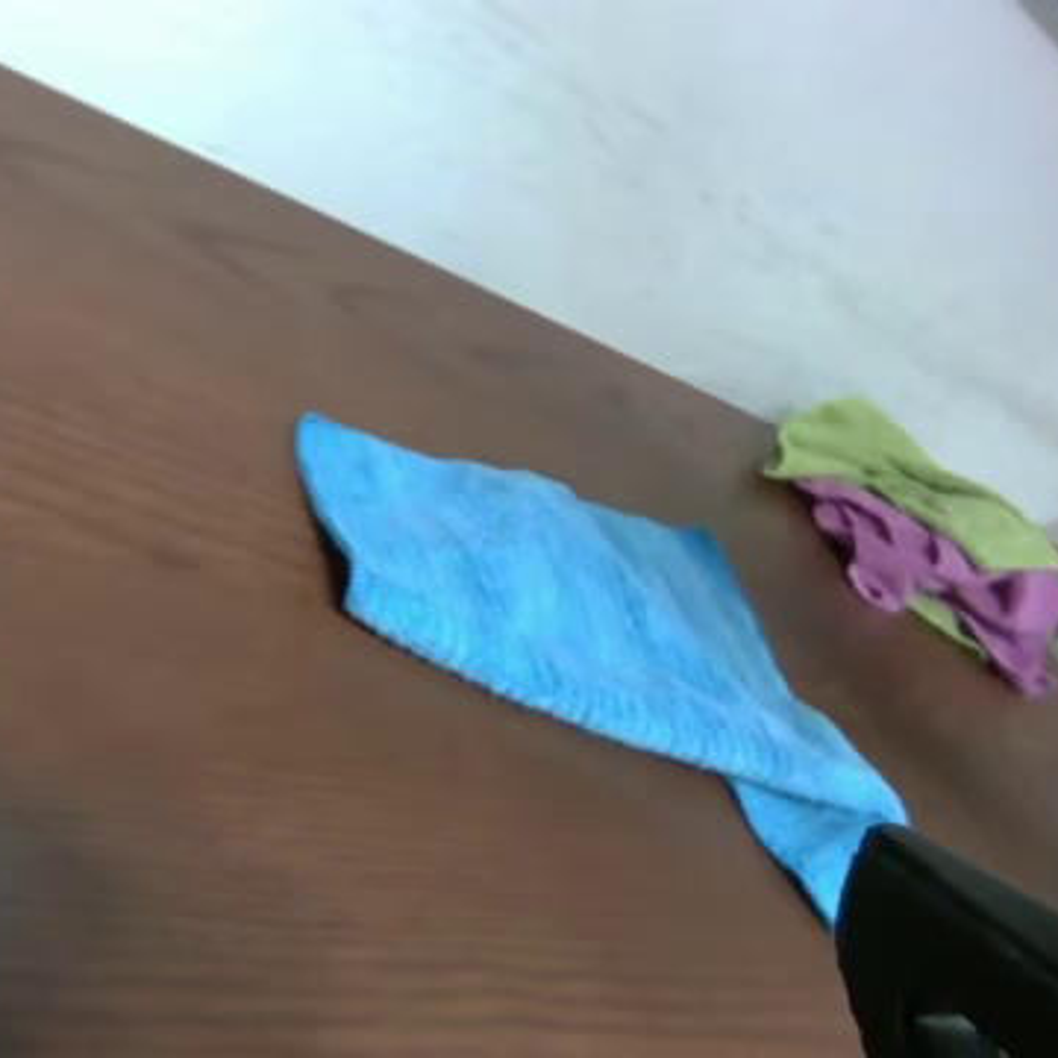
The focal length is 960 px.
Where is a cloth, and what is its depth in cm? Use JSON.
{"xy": [574, 603], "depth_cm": 44.1}
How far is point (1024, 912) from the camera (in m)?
0.07
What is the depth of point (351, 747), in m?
0.33
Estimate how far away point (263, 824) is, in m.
0.29
